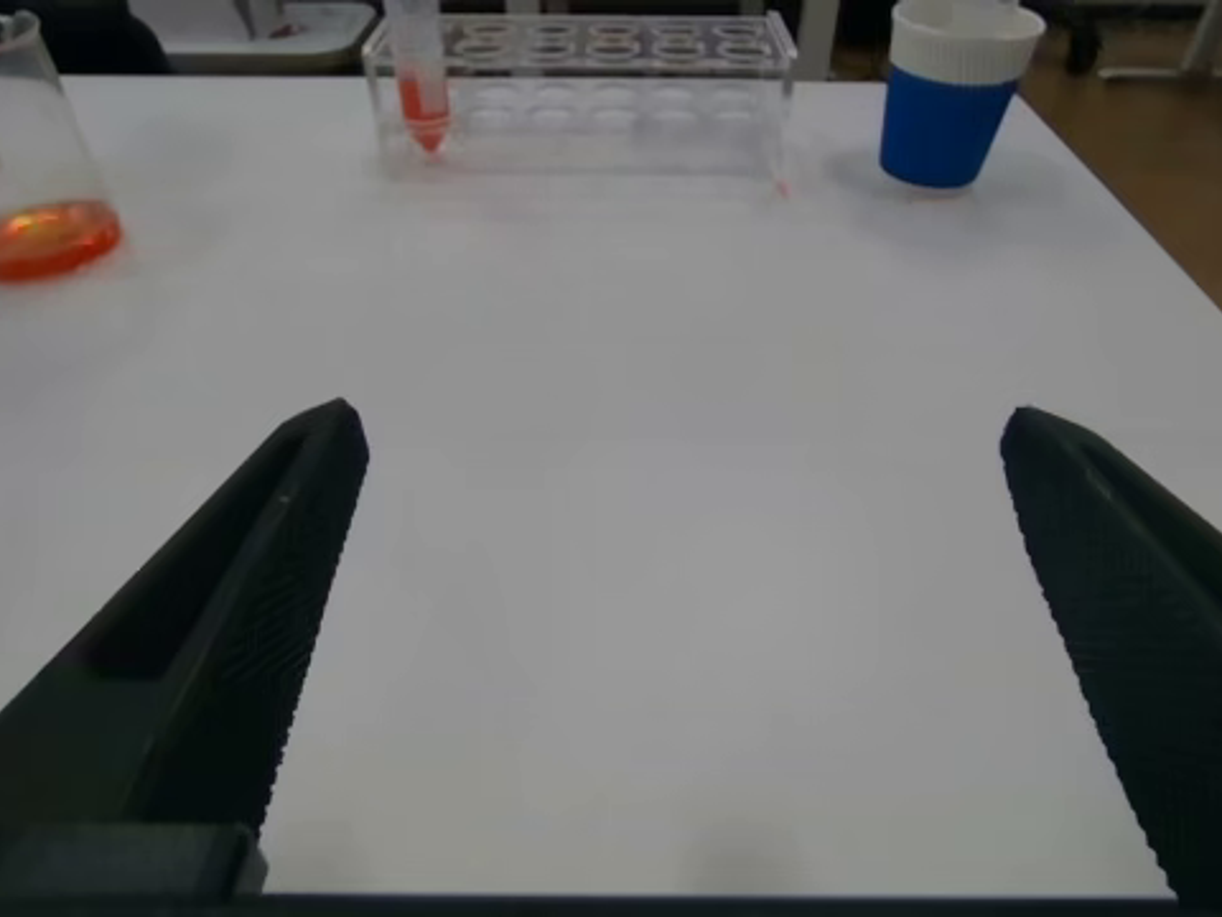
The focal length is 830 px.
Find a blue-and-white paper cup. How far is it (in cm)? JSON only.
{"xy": [966, 39], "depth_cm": 41.4}
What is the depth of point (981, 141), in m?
0.461
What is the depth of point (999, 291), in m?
0.416
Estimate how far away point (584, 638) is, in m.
0.267
